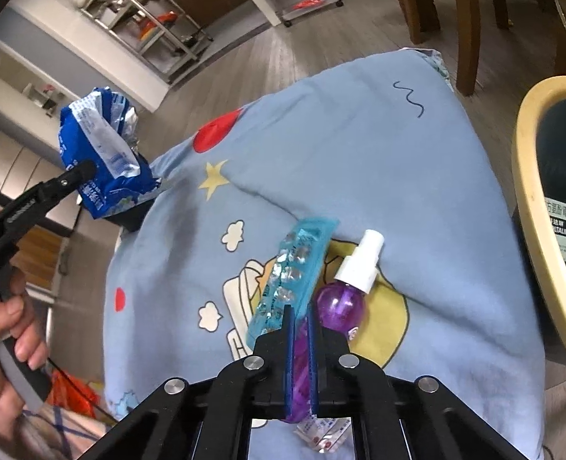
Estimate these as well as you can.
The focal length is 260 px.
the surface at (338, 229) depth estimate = 174 mm
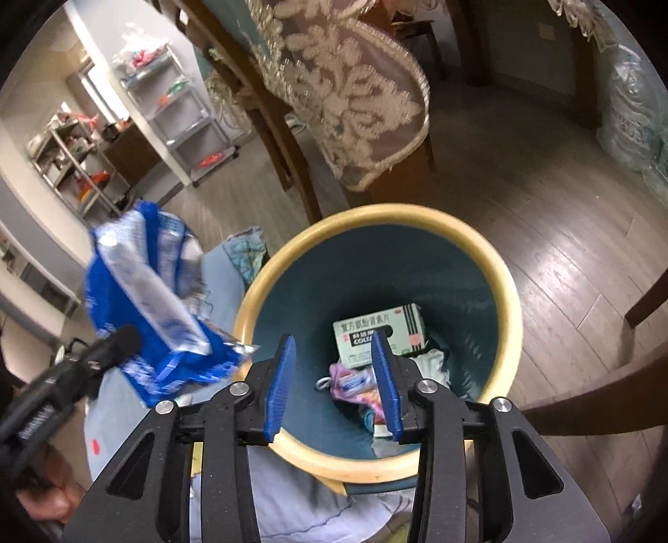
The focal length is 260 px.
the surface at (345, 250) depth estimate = 297 mm
